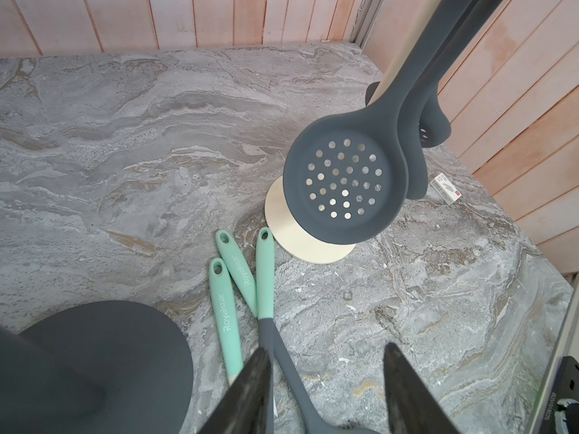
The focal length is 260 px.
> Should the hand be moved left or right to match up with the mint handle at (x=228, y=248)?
Left.
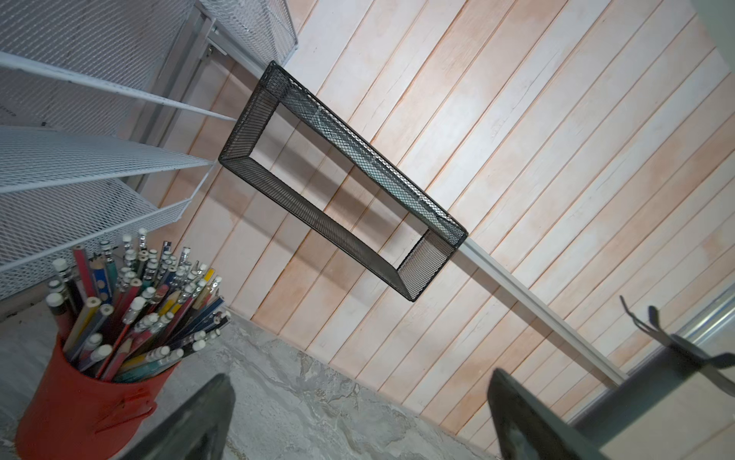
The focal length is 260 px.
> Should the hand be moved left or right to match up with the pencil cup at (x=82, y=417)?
Left.
